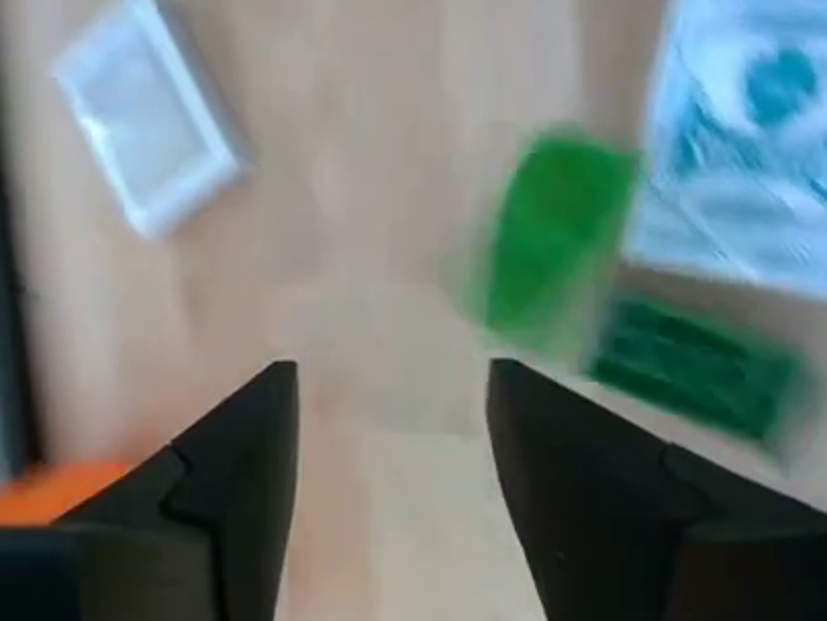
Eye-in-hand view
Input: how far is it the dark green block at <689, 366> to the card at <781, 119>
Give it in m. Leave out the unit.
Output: 0.078
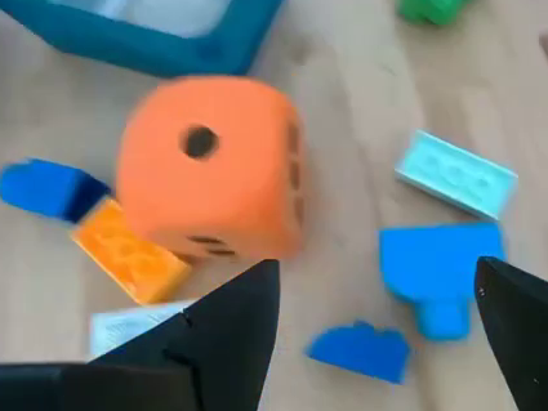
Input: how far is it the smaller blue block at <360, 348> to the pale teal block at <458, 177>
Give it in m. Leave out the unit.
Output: 0.115
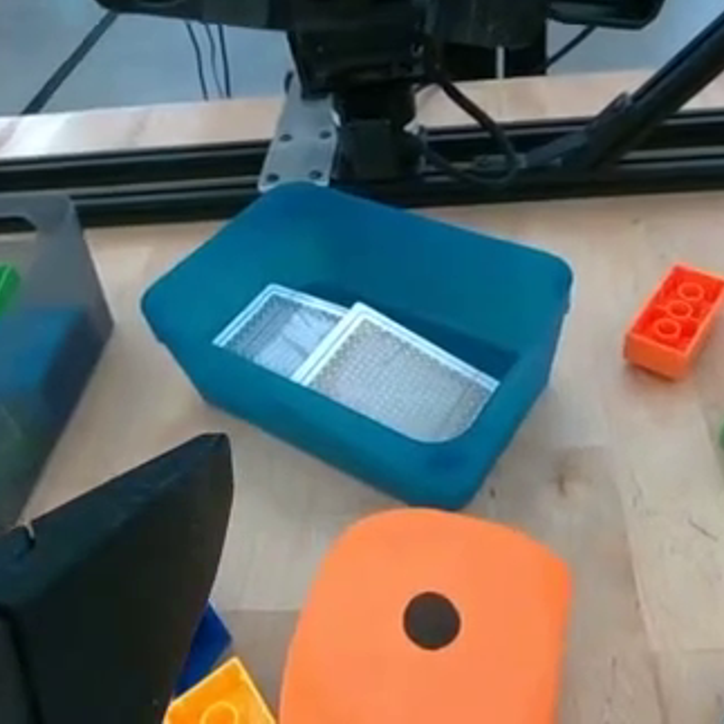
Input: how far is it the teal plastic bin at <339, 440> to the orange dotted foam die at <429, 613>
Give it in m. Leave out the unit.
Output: 0.116
